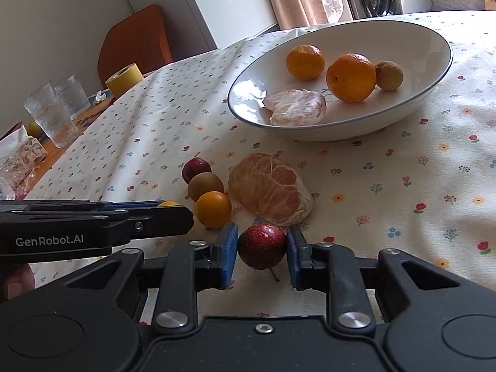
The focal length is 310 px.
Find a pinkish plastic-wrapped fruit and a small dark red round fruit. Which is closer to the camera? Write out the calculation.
Pinkish plastic-wrapped fruit: at (265, 183), depth ~ 20.3 cm
Small dark red round fruit: at (262, 244), depth ~ 12.1 cm
Compare the depths: 12.1 < 20.3
Closer to the camera: small dark red round fruit
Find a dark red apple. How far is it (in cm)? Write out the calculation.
Position in the image: (195, 165)
Endpoints: (182, 175), (207, 161)
Span in pixels = sqrt((207 - 182)**2 + (175 - 161)**2) = 29 px
Real span ~ 2.4 cm
Depth = focal length * real span / span in pixels = 310 * 2.4 / 29 = 25.7 cm
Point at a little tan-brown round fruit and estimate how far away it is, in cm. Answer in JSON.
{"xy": [387, 73], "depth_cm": 24.2}
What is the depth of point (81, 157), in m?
0.431
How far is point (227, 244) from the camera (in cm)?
11.0
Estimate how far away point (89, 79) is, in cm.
127.8
